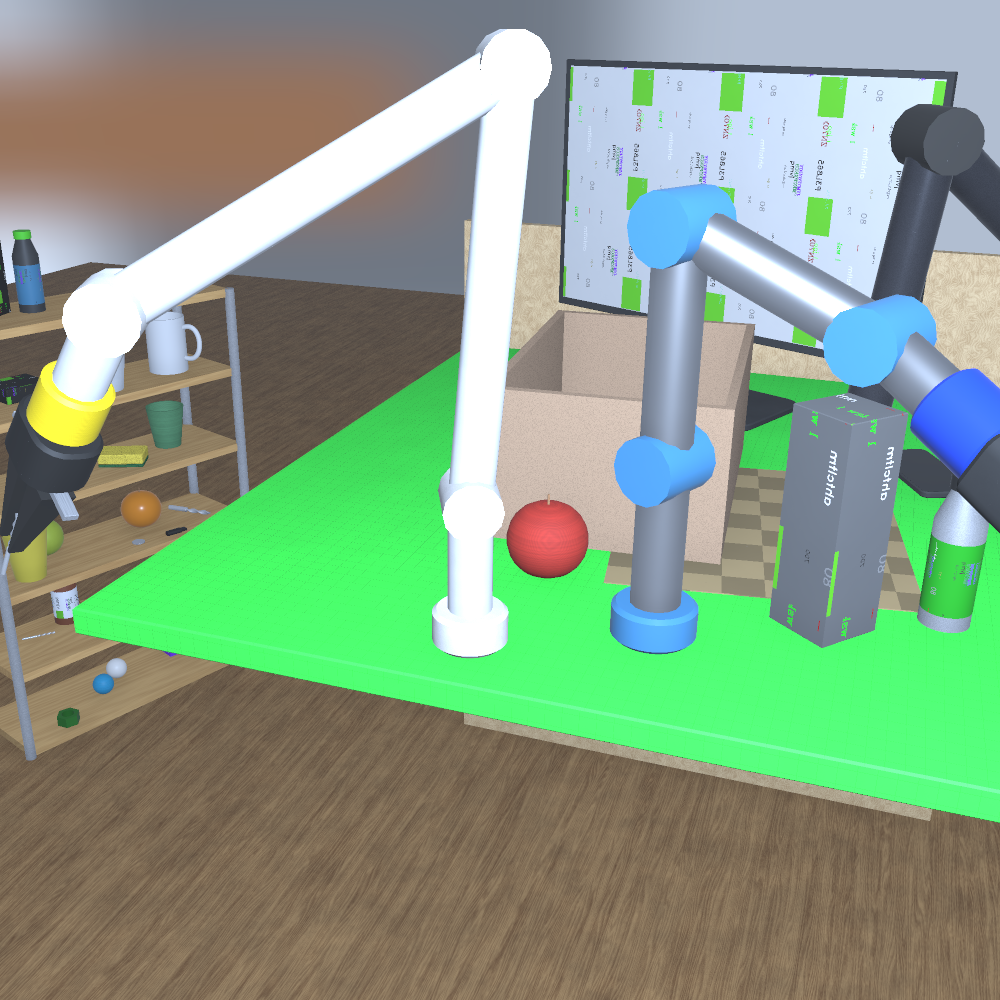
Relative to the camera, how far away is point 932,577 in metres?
1.062

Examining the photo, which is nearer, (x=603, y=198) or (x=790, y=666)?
(x=790, y=666)

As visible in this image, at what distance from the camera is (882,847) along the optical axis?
2.005 meters

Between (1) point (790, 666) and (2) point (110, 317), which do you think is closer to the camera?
(2) point (110, 317)

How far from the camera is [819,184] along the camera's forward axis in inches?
59.26

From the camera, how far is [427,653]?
1023 mm

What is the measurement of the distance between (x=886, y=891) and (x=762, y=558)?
975 millimetres

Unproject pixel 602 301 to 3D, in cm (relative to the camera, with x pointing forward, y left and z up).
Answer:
(180.6, -16.2, 31.4)

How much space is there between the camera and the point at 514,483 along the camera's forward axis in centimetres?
122.7

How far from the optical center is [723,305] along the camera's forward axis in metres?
1.656

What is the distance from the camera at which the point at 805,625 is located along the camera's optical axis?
1.051m

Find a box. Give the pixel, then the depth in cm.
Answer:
(836,516), 99.2 cm

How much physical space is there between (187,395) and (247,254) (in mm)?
1750

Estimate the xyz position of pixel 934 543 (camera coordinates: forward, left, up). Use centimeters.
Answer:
(105.4, -40.1, -4.0)

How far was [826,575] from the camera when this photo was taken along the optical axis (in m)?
1.015

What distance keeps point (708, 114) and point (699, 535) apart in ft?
2.299

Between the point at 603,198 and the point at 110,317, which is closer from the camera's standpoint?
the point at 110,317

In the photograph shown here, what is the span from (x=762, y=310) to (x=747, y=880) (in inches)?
37.78
